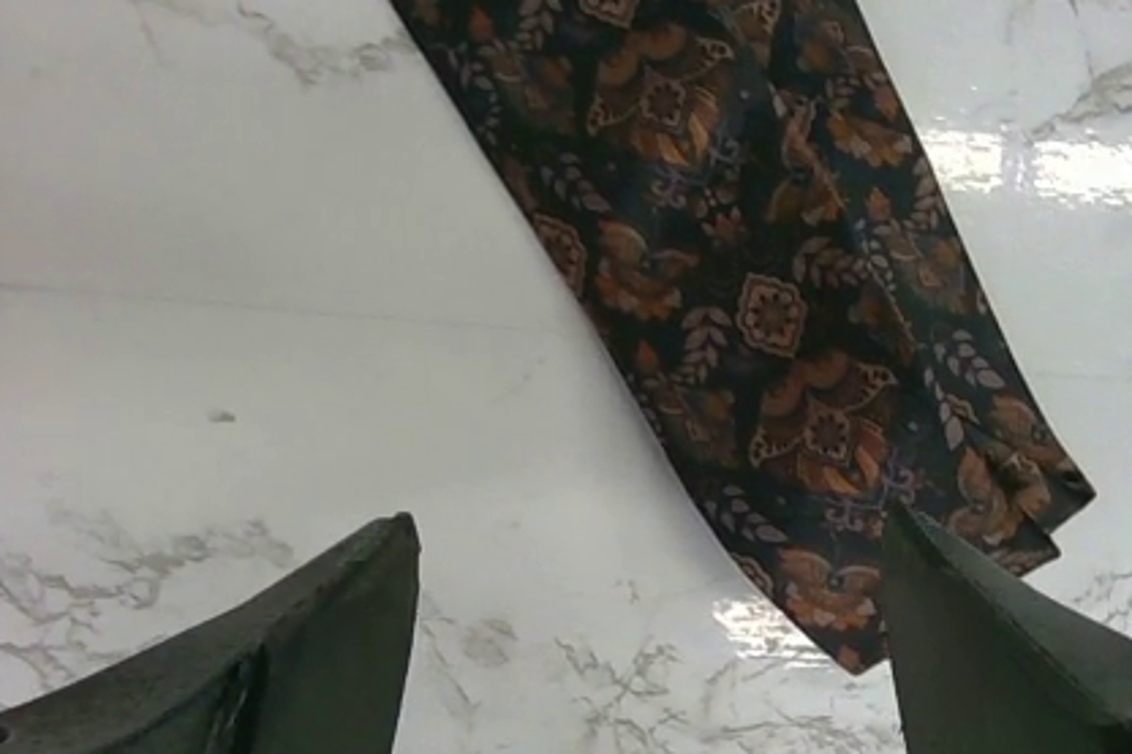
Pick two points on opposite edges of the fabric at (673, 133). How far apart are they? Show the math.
Physical size ≈ 9.1 cm
Edge pixels: (530, 222), (859, 18)
Apparent size = √((859 - 530)² + (222 - 18)²) = 387 px
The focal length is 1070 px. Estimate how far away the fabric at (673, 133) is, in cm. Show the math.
Depth = focal length · physical size / apparent size = 1070 · 9.1 / 387 = 25.2 cm
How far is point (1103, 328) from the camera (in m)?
0.272
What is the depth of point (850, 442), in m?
0.233
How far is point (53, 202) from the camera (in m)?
0.251
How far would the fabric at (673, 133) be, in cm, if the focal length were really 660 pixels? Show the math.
Depth = focal length · physical size / apparent size = 660 · 9.1 / 387 = 15.5 cm
